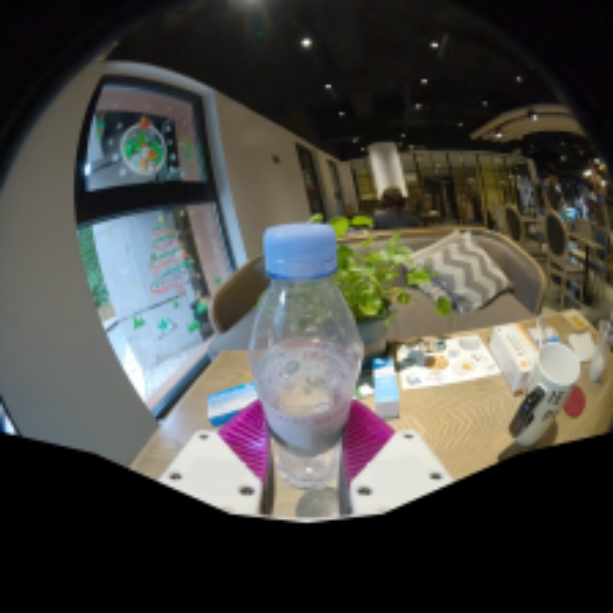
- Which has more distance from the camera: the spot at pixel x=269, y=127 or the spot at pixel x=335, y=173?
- the spot at pixel x=335, y=173
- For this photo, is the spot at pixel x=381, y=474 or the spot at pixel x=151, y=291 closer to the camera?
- the spot at pixel x=381, y=474
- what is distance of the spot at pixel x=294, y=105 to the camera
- 2.34 meters
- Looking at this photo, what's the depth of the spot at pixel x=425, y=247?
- 1.28 meters
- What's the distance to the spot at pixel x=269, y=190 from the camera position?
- 2.21 meters
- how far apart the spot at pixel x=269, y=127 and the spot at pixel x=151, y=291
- 2.43 meters
